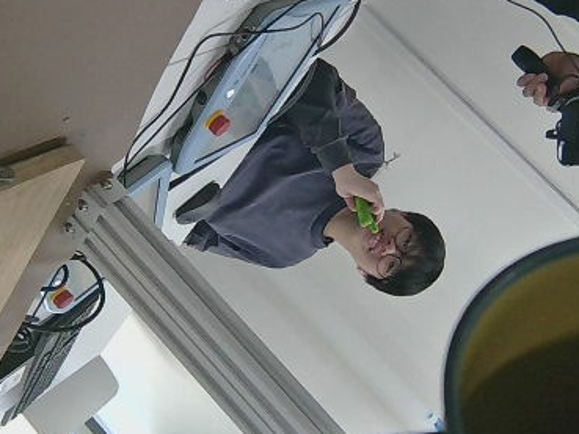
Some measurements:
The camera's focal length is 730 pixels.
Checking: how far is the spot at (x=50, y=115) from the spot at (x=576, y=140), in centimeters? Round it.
about 80 cm

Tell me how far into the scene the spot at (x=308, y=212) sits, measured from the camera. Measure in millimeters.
about 1698 mm

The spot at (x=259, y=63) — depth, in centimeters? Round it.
about 94 cm

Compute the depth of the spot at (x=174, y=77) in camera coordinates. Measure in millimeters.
about 839 mm

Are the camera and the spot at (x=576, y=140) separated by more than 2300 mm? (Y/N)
N

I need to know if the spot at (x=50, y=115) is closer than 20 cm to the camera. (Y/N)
N

